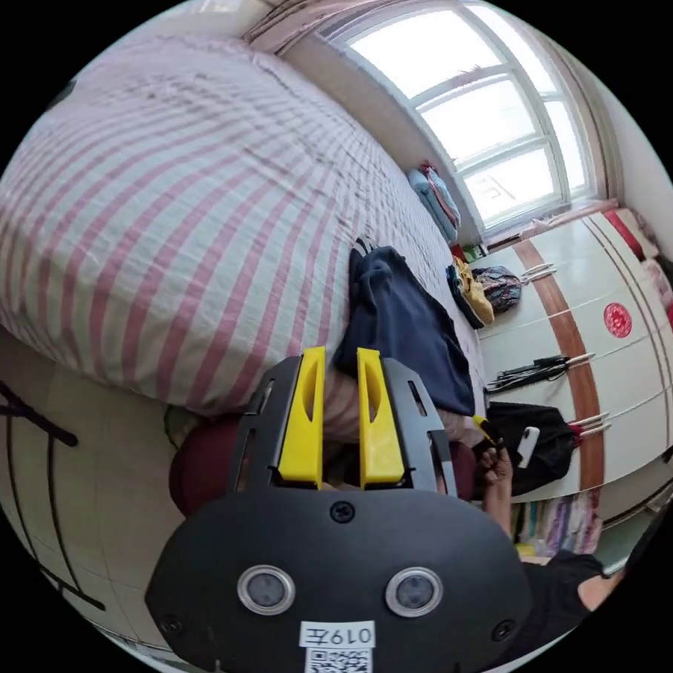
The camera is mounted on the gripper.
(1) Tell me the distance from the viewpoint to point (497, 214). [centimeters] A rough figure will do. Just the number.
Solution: 233
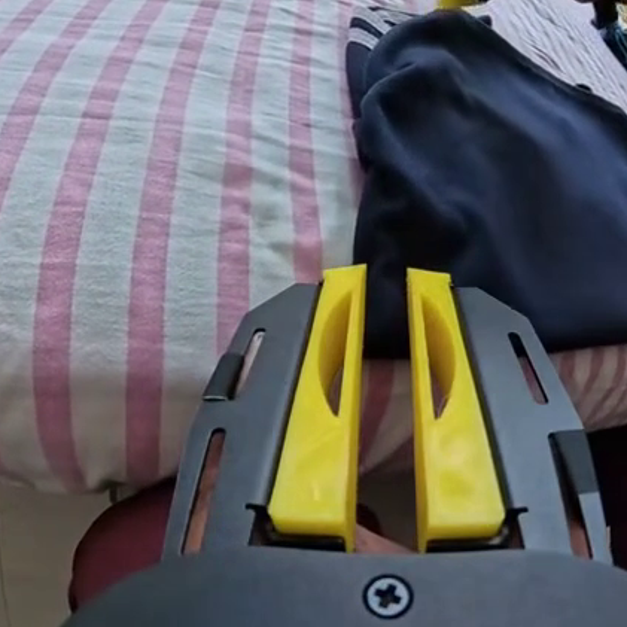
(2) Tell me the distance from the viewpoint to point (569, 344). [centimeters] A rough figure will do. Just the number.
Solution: 27
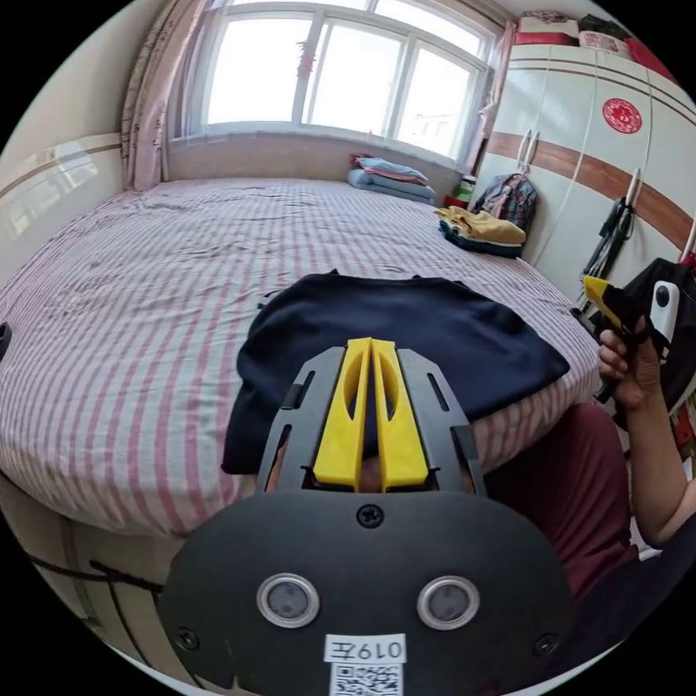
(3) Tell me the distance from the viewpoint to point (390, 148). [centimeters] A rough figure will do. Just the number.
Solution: 182
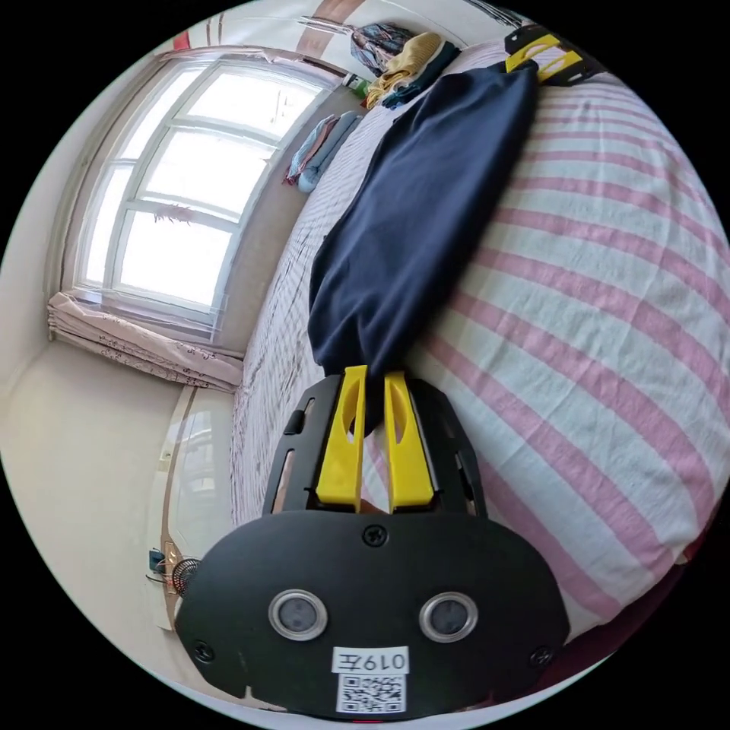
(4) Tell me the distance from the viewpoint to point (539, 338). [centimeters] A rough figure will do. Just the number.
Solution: 12
